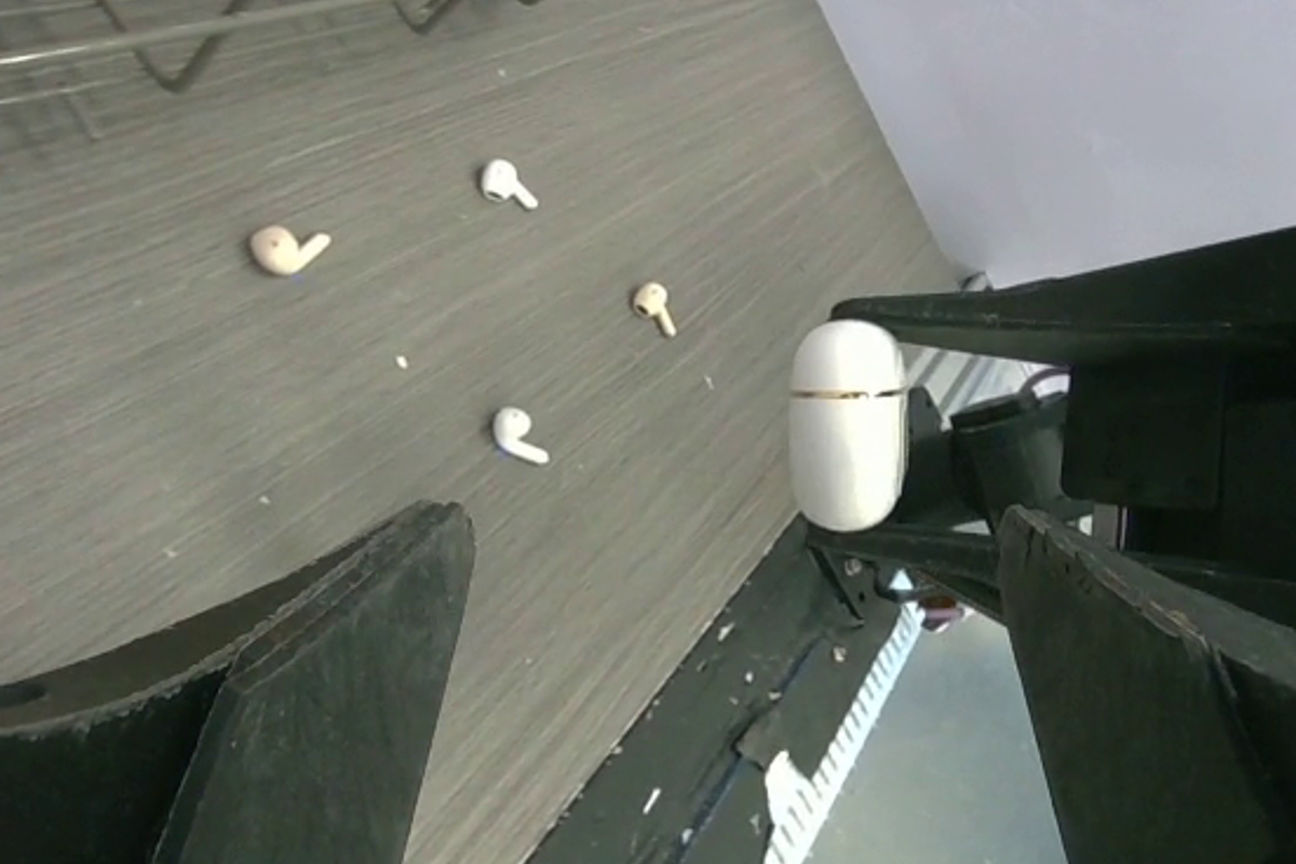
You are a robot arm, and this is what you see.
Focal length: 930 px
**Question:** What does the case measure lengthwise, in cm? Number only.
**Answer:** 4.3

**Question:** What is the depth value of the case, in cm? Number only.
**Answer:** 18.0

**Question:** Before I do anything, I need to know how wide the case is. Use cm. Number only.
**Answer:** 2.5

